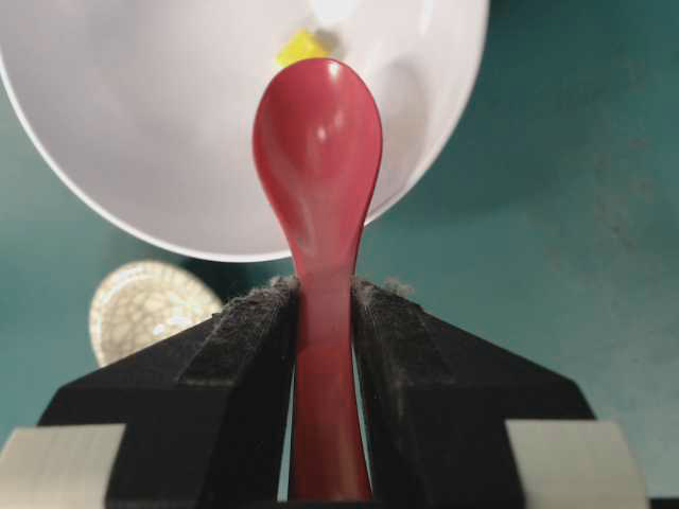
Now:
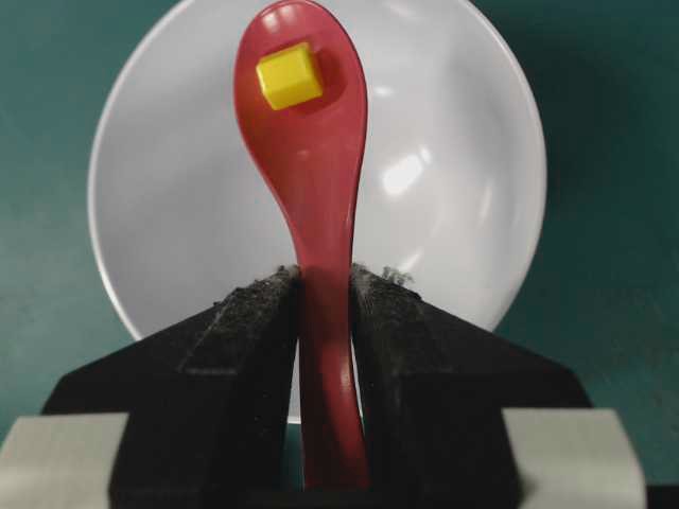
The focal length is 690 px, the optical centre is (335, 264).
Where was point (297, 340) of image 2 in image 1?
on the gripper
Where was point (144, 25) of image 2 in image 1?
out of view
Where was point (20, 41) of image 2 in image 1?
out of view
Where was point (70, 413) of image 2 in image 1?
on the gripper
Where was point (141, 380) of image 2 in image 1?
on the gripper
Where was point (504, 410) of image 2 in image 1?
on the gripper
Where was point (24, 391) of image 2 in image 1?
out of view
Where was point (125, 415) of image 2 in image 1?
on the gripper
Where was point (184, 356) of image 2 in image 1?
on the gripper
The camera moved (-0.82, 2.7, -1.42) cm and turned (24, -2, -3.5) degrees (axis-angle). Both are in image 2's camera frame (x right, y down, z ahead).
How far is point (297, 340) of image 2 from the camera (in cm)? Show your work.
Match in image 1: it moves with the camera, so can't triangulate
Depth ≈ 14.3 cm
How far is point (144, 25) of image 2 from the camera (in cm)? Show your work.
Match in image 1: out of view, so can't triangulate
Depth ≈ 32.9 cm
